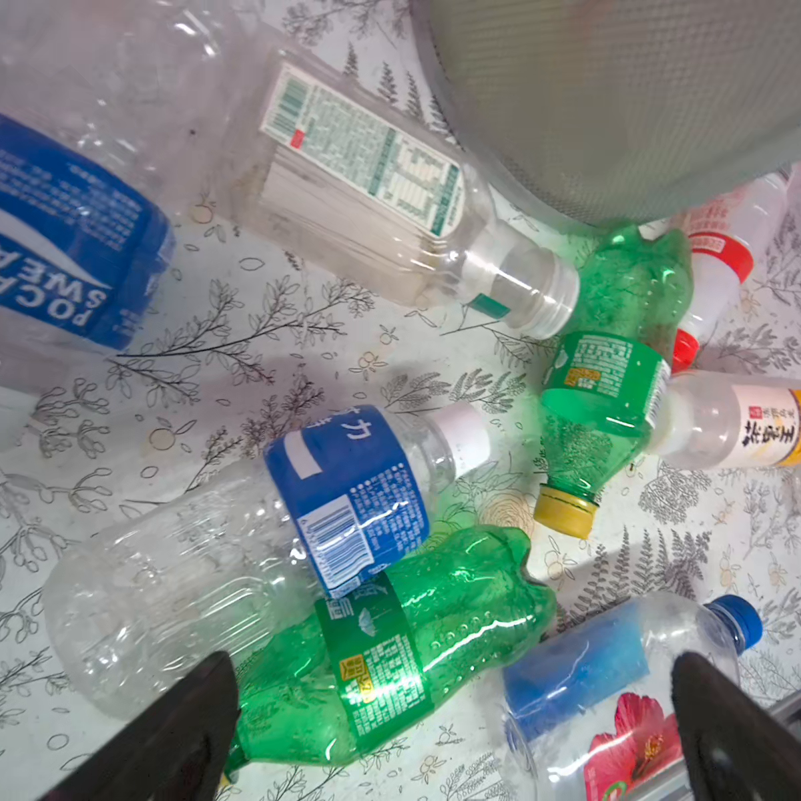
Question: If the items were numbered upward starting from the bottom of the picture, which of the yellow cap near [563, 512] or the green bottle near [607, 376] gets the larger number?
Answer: the green bottle

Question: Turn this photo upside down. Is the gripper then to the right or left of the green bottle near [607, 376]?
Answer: right

